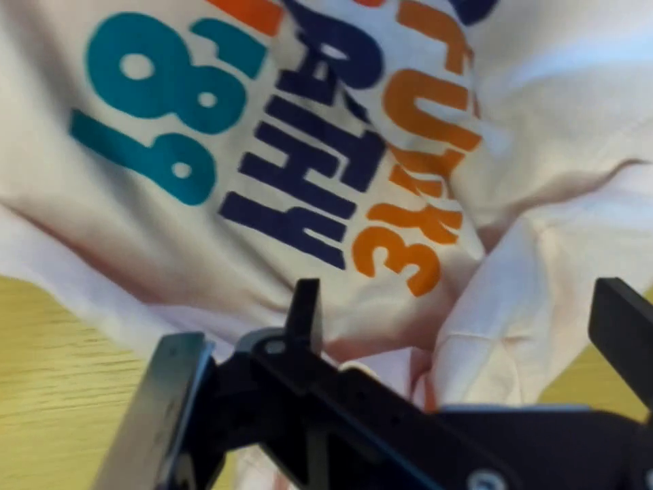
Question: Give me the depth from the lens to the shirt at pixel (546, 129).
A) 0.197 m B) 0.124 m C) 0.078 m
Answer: A

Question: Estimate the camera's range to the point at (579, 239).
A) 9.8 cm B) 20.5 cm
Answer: B

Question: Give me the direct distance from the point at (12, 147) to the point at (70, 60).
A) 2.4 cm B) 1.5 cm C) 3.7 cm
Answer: C

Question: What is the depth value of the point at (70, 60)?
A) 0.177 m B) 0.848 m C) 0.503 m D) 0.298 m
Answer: A

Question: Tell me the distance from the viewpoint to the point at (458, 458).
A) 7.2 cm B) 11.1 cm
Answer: A

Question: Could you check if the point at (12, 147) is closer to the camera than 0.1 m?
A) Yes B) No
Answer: B

